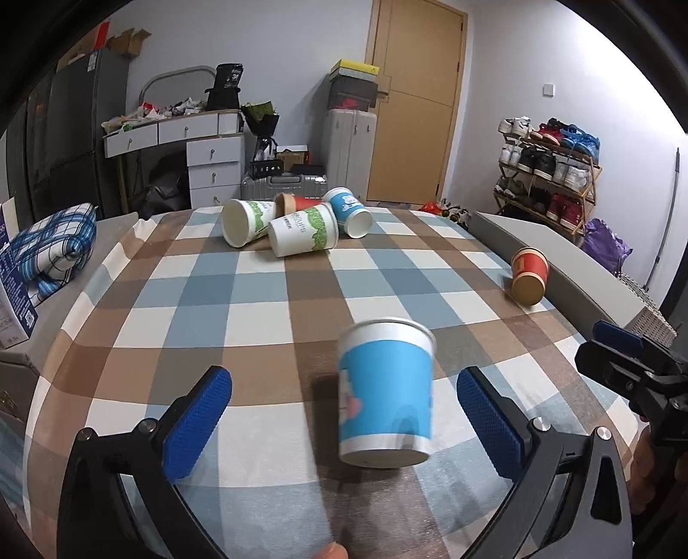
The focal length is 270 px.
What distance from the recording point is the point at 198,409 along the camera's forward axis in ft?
0.255

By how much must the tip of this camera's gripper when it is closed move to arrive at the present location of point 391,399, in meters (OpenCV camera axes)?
(0.026, 0.021, 0.001)

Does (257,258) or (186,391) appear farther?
(257,258)

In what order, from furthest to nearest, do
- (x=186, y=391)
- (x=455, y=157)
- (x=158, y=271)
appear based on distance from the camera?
1. (x=455, y=157)
2. (x=158, y=271)
3. (x=186, y=391)

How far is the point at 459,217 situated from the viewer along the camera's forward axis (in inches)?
72.33

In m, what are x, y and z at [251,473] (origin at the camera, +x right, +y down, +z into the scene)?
(-0.059, 0.115, 0.134)

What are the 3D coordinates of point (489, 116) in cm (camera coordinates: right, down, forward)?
(120.6, -146.8, 158.2)

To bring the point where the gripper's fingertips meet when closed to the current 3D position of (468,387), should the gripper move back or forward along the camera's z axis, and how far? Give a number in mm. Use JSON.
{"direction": "back", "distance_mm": 33}

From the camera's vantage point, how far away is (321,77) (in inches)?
58.91

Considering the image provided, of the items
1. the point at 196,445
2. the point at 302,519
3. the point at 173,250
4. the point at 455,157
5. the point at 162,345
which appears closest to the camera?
the point at 196,445

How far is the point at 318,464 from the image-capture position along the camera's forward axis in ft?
0.484

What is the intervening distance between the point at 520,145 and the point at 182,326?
1796 mm

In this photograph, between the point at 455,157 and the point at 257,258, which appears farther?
the point at 455,157

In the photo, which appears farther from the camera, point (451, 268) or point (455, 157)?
point (455, 157)

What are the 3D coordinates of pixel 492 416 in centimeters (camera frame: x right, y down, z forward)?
(5.2, 4.3, 7.5)

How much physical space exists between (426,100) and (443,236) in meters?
2.039

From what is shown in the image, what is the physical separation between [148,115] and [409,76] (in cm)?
198.1

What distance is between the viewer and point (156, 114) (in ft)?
3.449

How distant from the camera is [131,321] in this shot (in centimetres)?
22.1

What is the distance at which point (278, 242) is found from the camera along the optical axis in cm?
33.4

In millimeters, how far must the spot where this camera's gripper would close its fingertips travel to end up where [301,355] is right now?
104

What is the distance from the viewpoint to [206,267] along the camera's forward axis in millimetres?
323

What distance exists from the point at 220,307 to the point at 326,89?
6.690ft

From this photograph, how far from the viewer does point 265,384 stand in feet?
0.640

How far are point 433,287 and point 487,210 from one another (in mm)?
1946

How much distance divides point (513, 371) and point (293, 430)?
0.729 ft

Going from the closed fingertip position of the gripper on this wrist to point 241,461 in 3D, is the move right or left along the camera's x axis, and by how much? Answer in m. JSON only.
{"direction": "left", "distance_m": 0.067}
